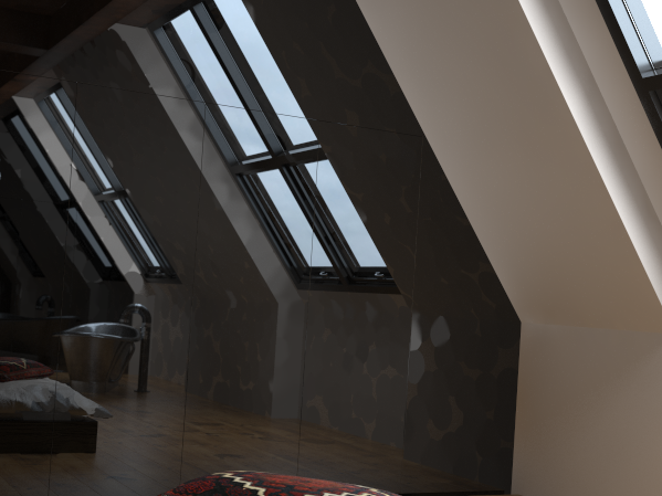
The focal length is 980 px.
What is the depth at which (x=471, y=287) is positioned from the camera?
5721 mm

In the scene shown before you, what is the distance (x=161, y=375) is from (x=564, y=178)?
219 cm

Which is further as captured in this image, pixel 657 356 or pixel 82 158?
pixel 657 356

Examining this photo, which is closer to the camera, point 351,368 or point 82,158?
point 82,158

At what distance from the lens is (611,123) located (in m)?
4.77

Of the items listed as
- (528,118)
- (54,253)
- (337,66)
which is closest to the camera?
(54,253)

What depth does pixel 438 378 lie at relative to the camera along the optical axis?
5.59m

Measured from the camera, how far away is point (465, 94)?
5.11 metres

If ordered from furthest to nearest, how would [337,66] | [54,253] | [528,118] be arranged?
[337,66], [528,118], [54,253]

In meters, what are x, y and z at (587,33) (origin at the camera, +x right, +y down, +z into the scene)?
(1.15, -0.97, 4.60)

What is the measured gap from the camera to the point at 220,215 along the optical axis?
16.1ft

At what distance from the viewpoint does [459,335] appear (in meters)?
5.67

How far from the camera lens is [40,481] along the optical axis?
14.5 ft

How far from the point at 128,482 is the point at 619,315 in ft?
8.64

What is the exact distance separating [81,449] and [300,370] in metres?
1.22

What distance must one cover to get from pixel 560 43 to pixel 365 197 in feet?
4.31

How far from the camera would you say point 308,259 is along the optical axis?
17.0ft

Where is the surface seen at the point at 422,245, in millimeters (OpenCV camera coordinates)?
(508, -11, 5551)

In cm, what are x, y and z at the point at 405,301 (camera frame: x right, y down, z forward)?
(41, 29, 549)

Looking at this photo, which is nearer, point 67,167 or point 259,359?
point 67,167

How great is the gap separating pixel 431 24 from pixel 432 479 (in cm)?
249

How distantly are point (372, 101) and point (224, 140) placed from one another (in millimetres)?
925

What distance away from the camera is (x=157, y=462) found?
15.5ft
